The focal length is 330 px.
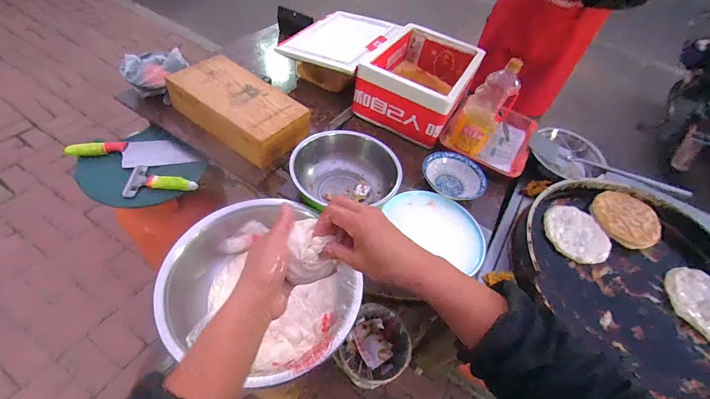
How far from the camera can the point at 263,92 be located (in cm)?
91.8

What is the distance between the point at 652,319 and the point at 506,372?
29.44 inches

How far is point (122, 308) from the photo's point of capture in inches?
52.47

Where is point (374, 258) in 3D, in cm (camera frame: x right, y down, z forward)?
(2.1, 6.2, 34.2)

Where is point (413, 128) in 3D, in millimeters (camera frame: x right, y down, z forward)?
(182, -221, 1009)

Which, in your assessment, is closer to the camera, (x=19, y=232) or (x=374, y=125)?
(x=374, y=125)

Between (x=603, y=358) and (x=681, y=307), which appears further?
(x=681, y=307)

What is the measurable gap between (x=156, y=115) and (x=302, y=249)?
2.786ft

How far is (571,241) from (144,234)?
4.101ft

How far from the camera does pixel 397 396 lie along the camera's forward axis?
4.037ft

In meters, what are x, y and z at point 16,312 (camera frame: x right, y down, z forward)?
(-1.261, 0.420, 1.212)

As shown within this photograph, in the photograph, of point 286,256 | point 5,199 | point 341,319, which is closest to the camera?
point 286,256

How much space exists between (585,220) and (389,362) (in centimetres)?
77.2

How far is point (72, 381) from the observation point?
1.16 metres

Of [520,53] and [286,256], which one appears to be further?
[520,53]

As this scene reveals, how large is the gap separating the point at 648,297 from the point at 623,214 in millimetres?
228

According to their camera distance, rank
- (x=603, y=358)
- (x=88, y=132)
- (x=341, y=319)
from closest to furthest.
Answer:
(x=341, y=319)
(x=603, y=358)
(x=88, y=132)

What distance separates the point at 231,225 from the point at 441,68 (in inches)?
37.98

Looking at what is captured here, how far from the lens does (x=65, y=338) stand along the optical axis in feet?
3.97

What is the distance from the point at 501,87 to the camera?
880 mm

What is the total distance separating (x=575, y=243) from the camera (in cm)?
86.3

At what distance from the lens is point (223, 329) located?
28.8cm

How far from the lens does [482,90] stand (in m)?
0.92
